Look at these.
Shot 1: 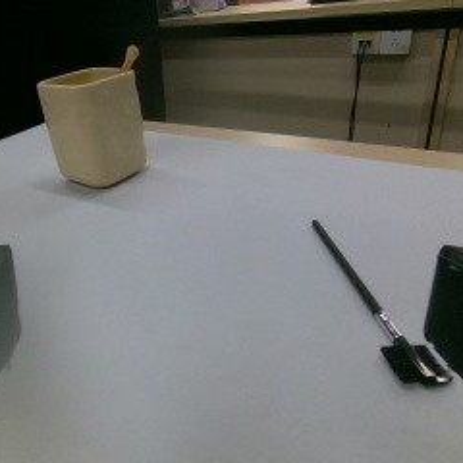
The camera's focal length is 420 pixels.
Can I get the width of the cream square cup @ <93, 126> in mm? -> about 98 millimeters
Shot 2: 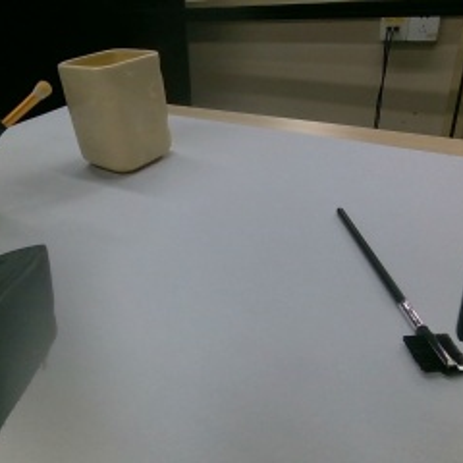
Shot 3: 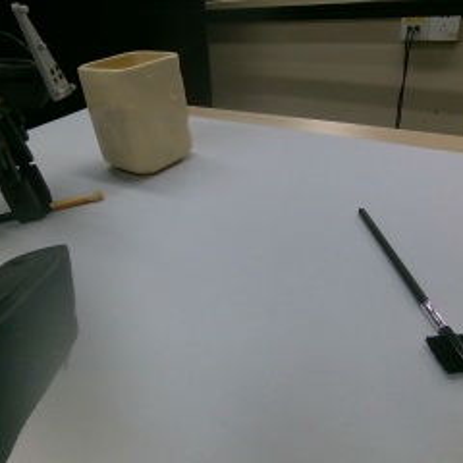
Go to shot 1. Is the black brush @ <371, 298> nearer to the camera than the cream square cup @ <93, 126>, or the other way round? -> the black brush
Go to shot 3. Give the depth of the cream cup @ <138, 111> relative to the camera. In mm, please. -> about 402 millimeters
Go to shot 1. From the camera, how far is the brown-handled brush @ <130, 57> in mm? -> about 426 millimeters
